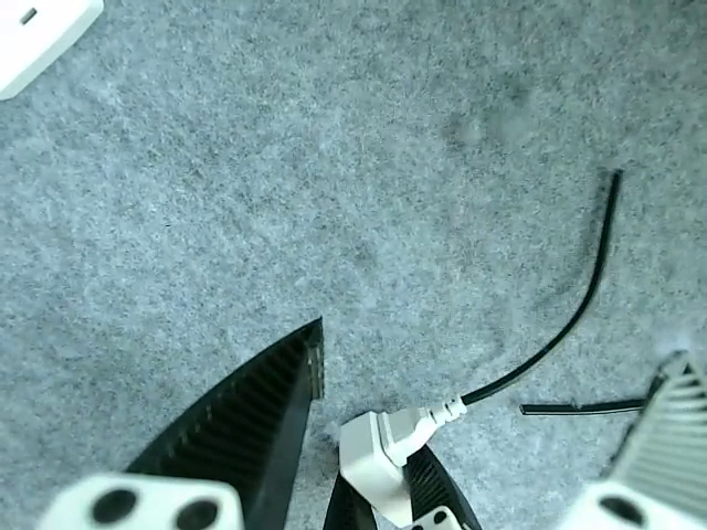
1. what is distance of the spot at [496, 271] to the camera
Measure in centimetres. Tell me briefly.
It's 21.7 centimeters away.
2. what depth is the spot at [681, 234] at
Measure in centimetres. Tell me briefly.
The depth is 22.2 centimeters.
3. Length of the straight line joining the spot at [681, 234] and the spot at [655, 42], in centimetres? Tell me briefly.
Straight line: 8.3 centimeters.
4. From where this photo was taken, how far away is the spot at [109, 250], in centimetres? Tell me briefly.
19.4 centimeters or so.
5. Determine the distance from the spot at [438, 389] to the spot at [496, 271]. Measure in centimetres. Tell me briefly.
About 6.2 centimeters, straight-line.
6. From this vantage point, how far off is the spot at [664, 192], in centimetres? Tell me briefly.
Approximately 21.4 centimeters.
